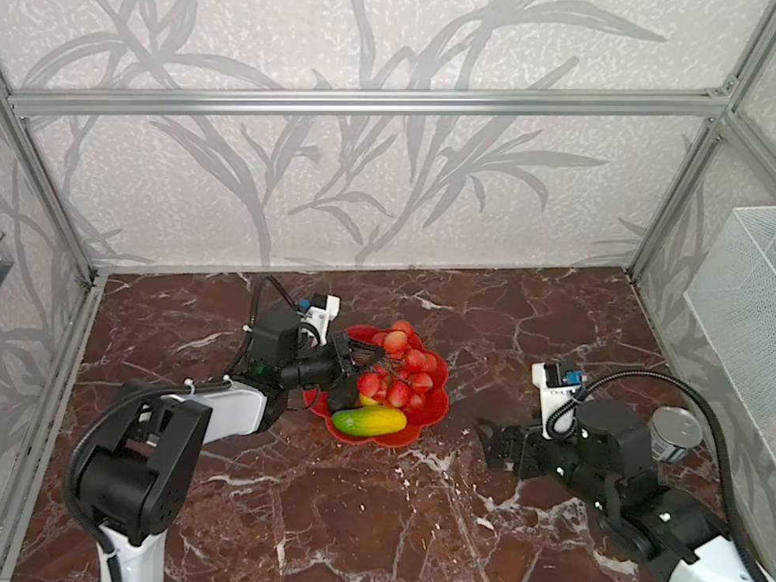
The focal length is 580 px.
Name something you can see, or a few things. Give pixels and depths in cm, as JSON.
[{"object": "metal tin can", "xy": [672, 429], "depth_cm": 94.0}]
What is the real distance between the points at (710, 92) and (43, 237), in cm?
121.9
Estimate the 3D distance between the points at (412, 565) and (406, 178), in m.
0.69
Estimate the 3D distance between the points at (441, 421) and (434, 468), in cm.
7.7
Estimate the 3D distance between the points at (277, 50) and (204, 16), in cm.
12.0
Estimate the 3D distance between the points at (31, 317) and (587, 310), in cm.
108.3
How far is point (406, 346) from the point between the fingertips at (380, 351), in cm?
4.3
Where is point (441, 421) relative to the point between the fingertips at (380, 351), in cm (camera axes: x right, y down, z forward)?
10.4, 11.8, 3.5
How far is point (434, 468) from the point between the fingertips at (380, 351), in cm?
21.6
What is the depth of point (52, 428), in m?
1.02
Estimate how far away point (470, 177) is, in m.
1.12
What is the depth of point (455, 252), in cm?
125.2
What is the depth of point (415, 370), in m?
0.92
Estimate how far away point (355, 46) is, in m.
0.92
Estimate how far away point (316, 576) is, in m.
0.84
